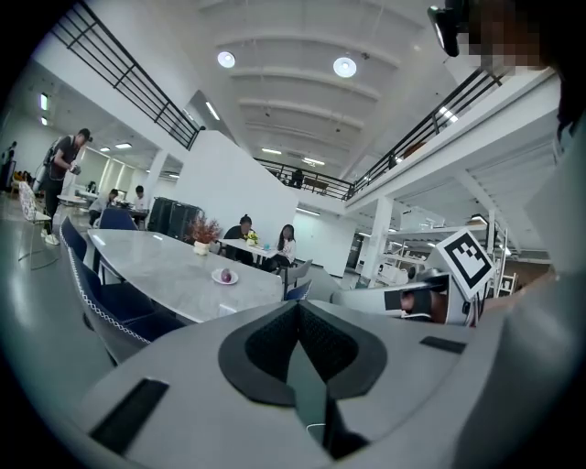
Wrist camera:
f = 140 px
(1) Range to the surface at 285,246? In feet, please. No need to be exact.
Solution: 8 feet
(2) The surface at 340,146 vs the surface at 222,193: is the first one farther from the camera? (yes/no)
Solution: yes
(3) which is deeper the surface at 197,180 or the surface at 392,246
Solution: the surface at 197,180
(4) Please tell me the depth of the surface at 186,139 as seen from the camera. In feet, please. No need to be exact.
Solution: 11 feet
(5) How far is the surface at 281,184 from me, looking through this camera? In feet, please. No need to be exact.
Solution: 11 feet
